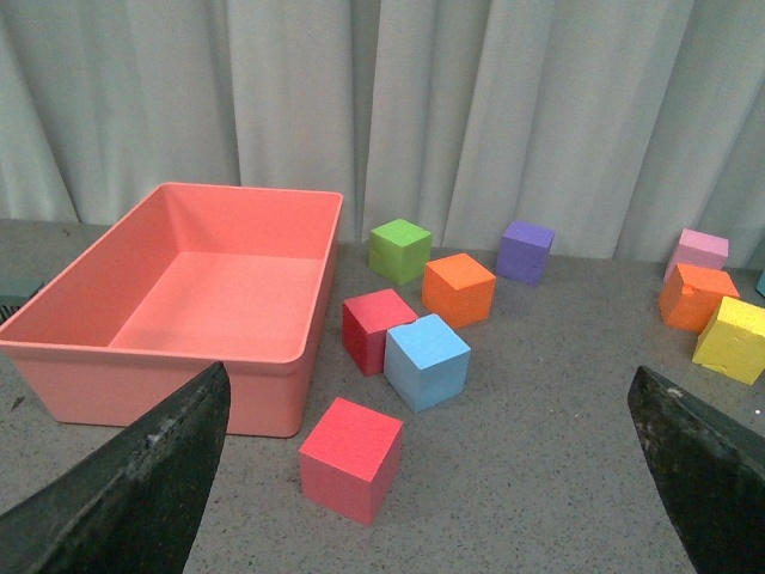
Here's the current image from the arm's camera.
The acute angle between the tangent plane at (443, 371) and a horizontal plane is 88 deg.
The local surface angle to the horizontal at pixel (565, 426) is 0 deg.
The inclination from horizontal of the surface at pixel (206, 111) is 90 deg.
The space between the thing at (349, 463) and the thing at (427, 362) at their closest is 6.3 cm.
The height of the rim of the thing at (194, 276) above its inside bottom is 9.8 cm.
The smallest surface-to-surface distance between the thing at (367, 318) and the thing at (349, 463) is 9.1 cm.
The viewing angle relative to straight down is 58 deg.
